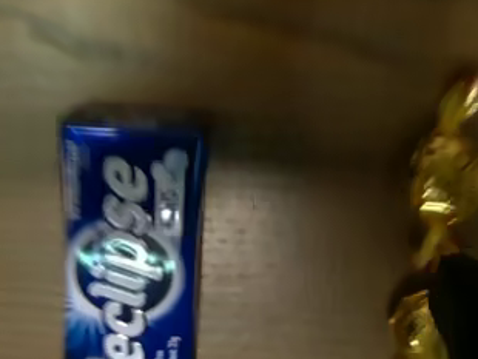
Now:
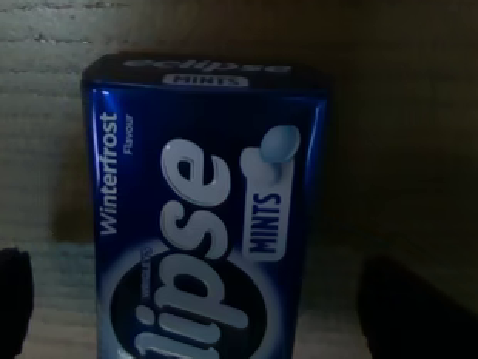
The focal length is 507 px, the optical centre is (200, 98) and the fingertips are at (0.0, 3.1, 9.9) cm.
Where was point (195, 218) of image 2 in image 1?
[125, 207]
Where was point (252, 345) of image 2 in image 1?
[164, 292]
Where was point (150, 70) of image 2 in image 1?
[99, 113]
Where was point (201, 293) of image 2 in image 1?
[131, 256]
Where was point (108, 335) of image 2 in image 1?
[73, 285]
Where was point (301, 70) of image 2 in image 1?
[192, 114]
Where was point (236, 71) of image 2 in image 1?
[151, 115]
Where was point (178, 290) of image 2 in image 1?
[117, 254]
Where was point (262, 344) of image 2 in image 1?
[171, 291]
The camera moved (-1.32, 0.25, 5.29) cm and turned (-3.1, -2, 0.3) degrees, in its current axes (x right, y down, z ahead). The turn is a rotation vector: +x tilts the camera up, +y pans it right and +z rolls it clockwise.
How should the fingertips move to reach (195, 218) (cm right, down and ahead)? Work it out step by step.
Match in image 1: (125, 207)
Lens distortion: small
Corrected for the turn = (125, 207) rotated by (3.1, 2, -0.3) degrees = (144, 179)
Shift in x = 144 - 195 = -51 px
Pixels from centre = 144 - 200 = -56 px
Depth = (focal length · move right - pixels from centre · move ahead) / shift = (507 · (-1.32) - (-56) · 5.29) / (-51) = (-669.24 - (-296.24)) / (-51) = -373 / (-51) = 7.3 cm
Right of the camera = (x - centre x) · depth / focal length = (195 - 200) · 7.3 / 507 = -0.1 cm
Down from the camera = (y - centre y) · depth / focal length = (218 - 98) · 7.3 / 507 = 1.7 cm
Offset = (right, down, depth) - fingertips = (-0.1, 1.7, 7.3) - (0.0, 3.1, 9.9) = (-0.1, -1.4, -2.6) cm
If I closed now, would that point be between the fingertips? no
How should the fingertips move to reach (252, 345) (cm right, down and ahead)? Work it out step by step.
Match in image 1: (164, 292)
Lens distortion: small
Corrected for the turn = (164, 292) rotated by (3.1, 2, -0.3) degrees = (183, 261)
Shift in y = 261 - 345 = -84 px
Pixels from centre = 261 - 98 = 163 px
Depth = (focal length · move down - pixels from centre · move ahead) / shift = (507 · 0.25 - 163 · 5.29) / (-84) = (126.75 - 862.27) / (-84) = -735.52 / (-84) = 8.8 cm
Right of the camera = (x - centre x) · depth / focal length = (252 - 200) · 8.8 / 507 = 0.9 cm
Down from the camera = (y - centre y) · depth / focal length = (345 - 98) · 8.8 / 507 = 4.3 cm
Offset = (right, down, depth) - fingertips = (0.9, 4.3, 8.8) - (0.0, 3.1, 9.9) = (0.9, 1.2, -1.1) cm
If I closed now, would that point be between the fingertips? yes
